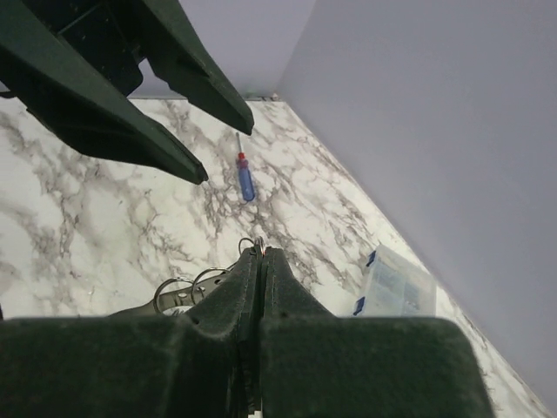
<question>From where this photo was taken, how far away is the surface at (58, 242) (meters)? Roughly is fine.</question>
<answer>0.45 meters</answer>
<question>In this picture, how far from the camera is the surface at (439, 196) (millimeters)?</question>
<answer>705 millimeters</answer>
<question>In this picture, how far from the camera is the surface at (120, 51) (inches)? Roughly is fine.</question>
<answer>7 inches</answer>
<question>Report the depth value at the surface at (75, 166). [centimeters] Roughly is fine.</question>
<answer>53 centimeters</answer>
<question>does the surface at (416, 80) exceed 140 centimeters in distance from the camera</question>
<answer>no</answer>
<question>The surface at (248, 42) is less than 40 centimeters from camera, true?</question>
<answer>no</answer>
